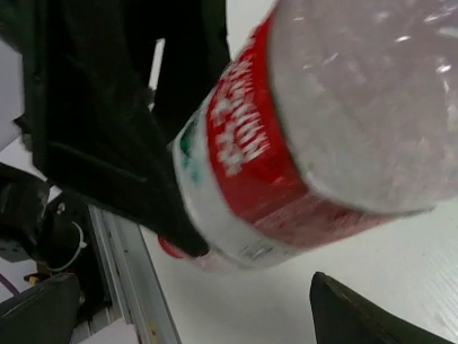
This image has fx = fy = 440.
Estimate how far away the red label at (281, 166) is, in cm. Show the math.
Real span ≈ 6.1 cm
Edges: (225, 71), (326, 242)
Span in the image = √((326 - 225)² + (242 - 71)²) = 199 px
Distance = focal length × real span / span in the image = 440 × 6.1 / 199 = 13.5 cm
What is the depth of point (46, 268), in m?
0.539
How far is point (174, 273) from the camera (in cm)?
48.0
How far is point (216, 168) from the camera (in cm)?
13.8
